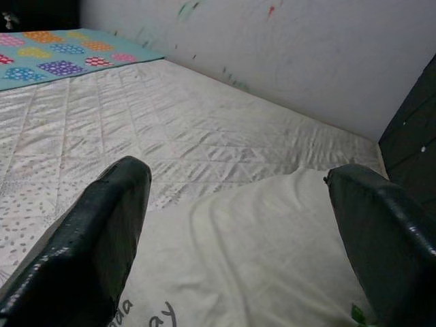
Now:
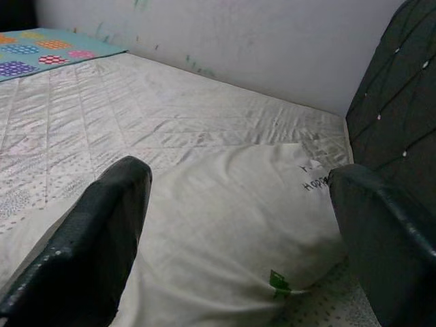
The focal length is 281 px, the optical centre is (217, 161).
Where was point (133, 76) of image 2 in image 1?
[174, 84]
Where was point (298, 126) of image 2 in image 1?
[333, 149]
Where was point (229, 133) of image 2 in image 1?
[269, 150]
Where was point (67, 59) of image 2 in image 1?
[110, 62]
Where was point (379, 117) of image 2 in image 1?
[423, 149]
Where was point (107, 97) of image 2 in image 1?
[152, 104]
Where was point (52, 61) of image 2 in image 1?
[98, 63]
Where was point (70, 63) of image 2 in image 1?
[114, 66]
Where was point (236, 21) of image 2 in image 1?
[277, 39]
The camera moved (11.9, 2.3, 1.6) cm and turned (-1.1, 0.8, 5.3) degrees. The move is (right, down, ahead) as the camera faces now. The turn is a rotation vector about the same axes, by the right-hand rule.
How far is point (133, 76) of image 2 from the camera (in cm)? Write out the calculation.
In image 1: (174, 84)
Lens distortion: small
With the camera's turn undone = (174, 84) rotated by (1.1, -0.8, -5.3) degrees = (162, 83)
Parallax in x = 162 − 133 = 29 px
Pixels from centre = 162 − 217 = -55 px
Depth = (focal length × move right − pixels from centre × move ahead) ÷ parallax = (281 × 11.9 − (-55) × 1.6) ÷ 29 = (3343.9 − (-88)) ÷ 29 = 3431.9 ÷ 29 = 118.3 cm
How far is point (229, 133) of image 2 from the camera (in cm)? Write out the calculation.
In image 1: (269, 150)
Lens distortion: small
With the camera's turn undone = (269, 150) rotated by (1.1, -0.8, -5.3) degrees = (264, 140)
Parallax in x = 264 − 229 = 35 px
Pixels from centre = 264 − 217 = 47 px
Depth = (focal length × move right − pixels from centre × move ahead) ÷ parallax = (281 × 11.9 − 47 × 1.6) ÷ 35 = (3343.9 − 75.2) ÷ 35 = 3268.7 ÷ 35 = 93.4 cm
